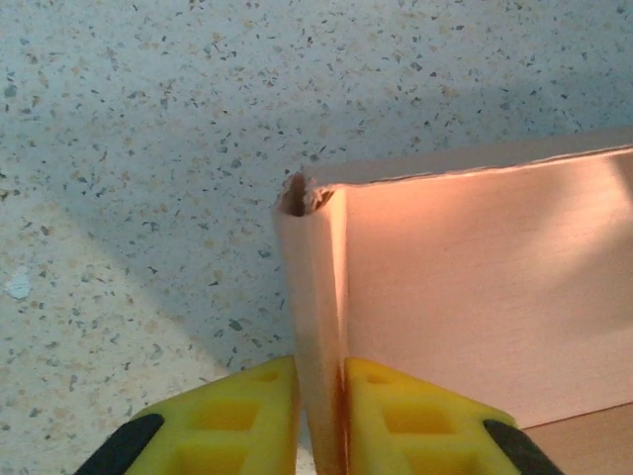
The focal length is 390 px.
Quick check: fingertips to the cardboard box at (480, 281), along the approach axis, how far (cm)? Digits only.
3.8
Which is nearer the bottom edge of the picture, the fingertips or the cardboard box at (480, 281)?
the fingertips
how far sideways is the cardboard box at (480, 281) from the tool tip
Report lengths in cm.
right 5.1
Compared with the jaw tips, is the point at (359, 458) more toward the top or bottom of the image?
bottom
